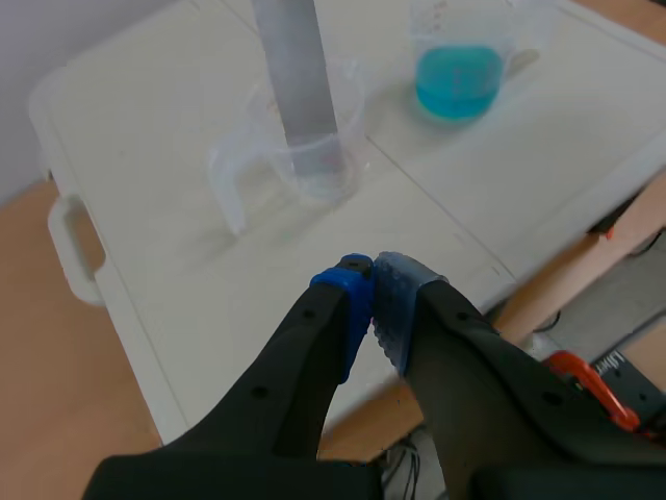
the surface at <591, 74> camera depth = 37.8 centimetres
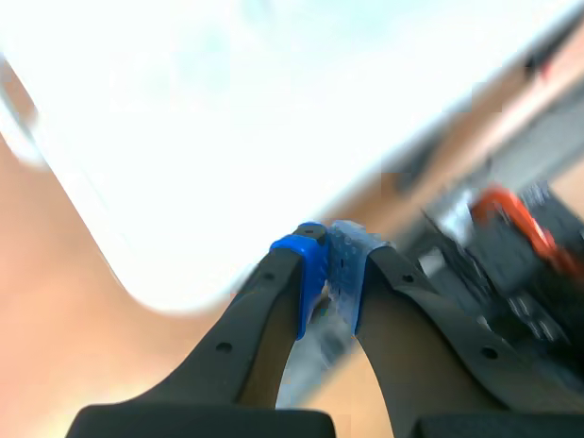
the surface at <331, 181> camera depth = 27.4 centimetres
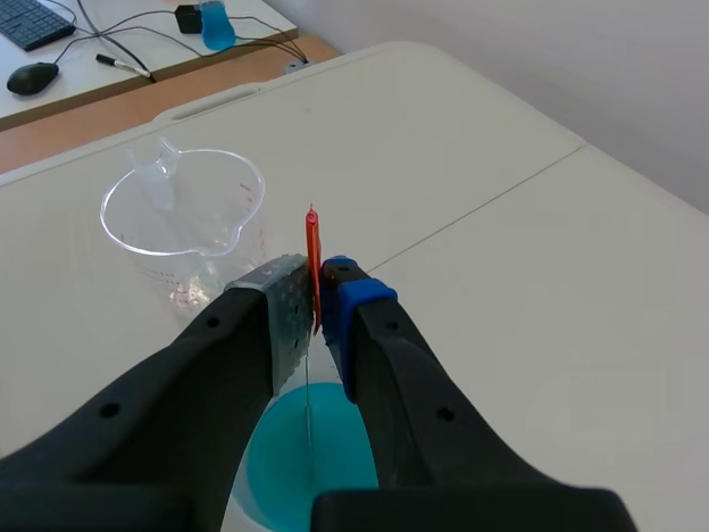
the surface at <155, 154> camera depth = 41.5 centimetres
